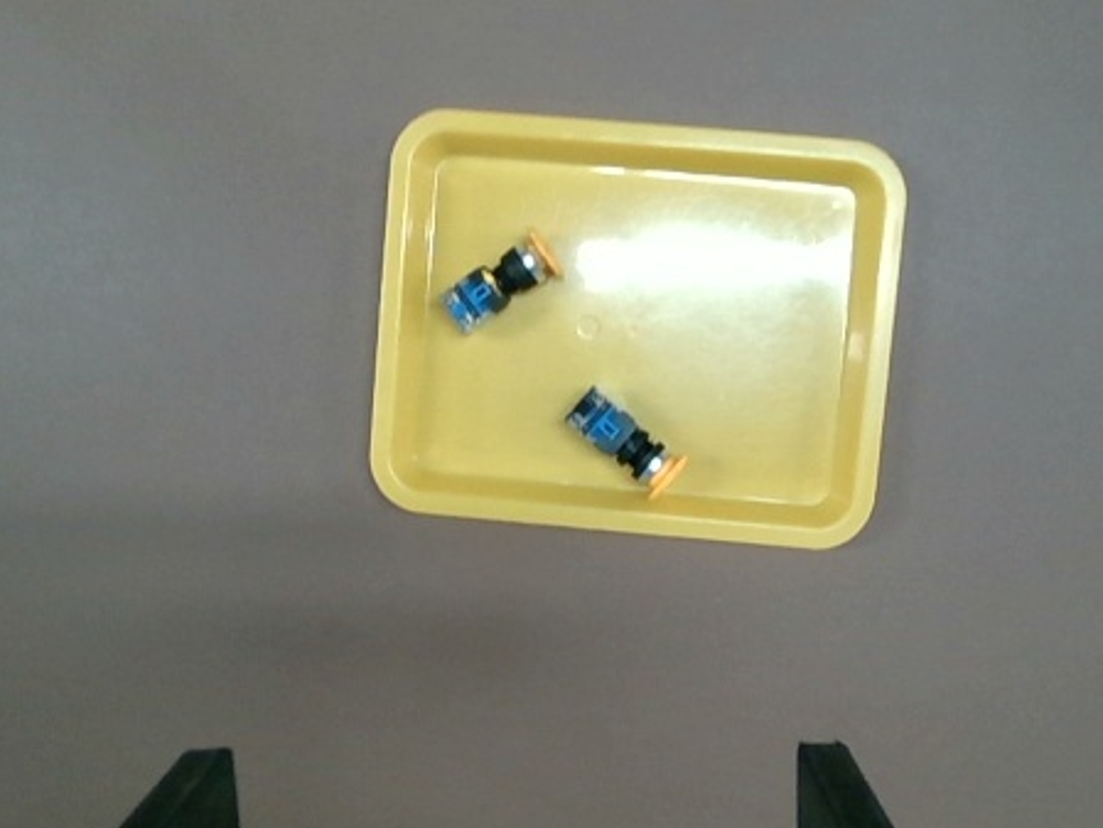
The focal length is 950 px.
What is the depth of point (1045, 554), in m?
0.64
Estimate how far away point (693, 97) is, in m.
0.63
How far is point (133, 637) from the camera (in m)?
0.67
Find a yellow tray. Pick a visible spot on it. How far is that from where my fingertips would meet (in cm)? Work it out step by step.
Where the fingertips would meet: pixel (517, 762), depth: about 16.4 cm
Yellow tray: pixel (725, 300), depth: about 63.9 cm
Forward = object depth - fingertip depth = 63.9 - 16.4 = 47.5 cm
Right of the fingertips: about 10.8 cm
Down from the fingertips: about -13.7 cm
Total distance = sqrt(forward^2 + right^2 + down^2) = sqrt(47.5^2 + 10.8^2 + (-13.7)^2) = 50.6 cm
